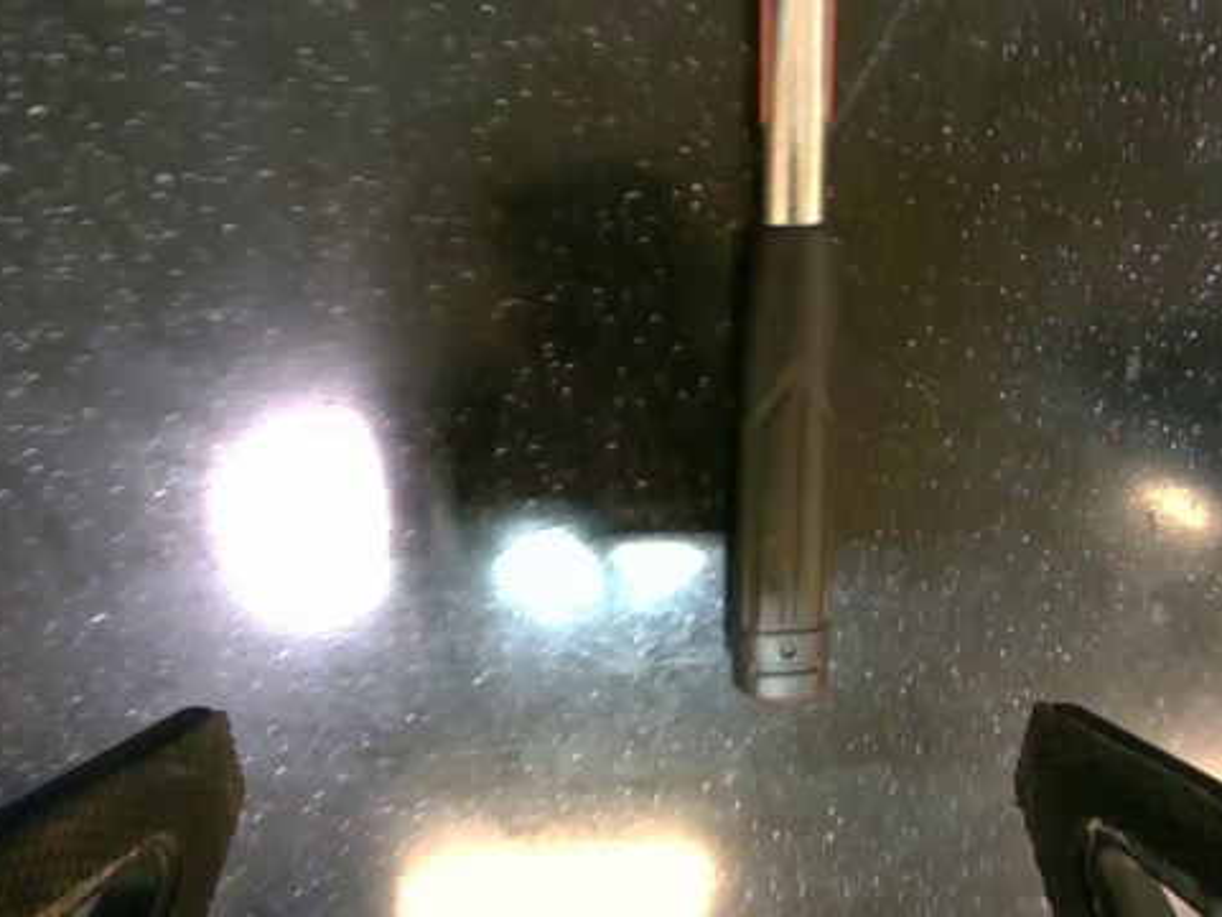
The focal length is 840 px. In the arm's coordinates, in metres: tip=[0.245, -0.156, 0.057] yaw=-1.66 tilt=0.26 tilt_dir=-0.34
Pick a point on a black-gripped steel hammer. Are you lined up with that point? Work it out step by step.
Black-gripped steel hammer: at (782, 436)
Where the gripper would land: (616, 569)
Gap right in the picture ≈ 0.026 m
Gap up in the picture ≈ 0.027 m
Picture right, in the arm's axes = (cos(yaw), sin(yaw)) = (cos(-1.66), sin(-1.66)) = (-0.089, -0.996)
Picture up, in the arm's axes = (-sin(yaw), cos(yaw)) = (0.996, -0.089)
Move = gap right × picture right + gap up × picture up = 0.026 × (-0.089, -0.996) + 0.027 × (0.996, -0.089) = (0.025, -0.028) m
Target = tip + move = (0.245, -0.156) + (0.025, -0.028) = (0.270, -0.184) m
Length of the move = √(0.025² + (-0.028)²) = 0.038 m
Lined up (within 0.02 m)? 0.038 ≥ 0.02, so no
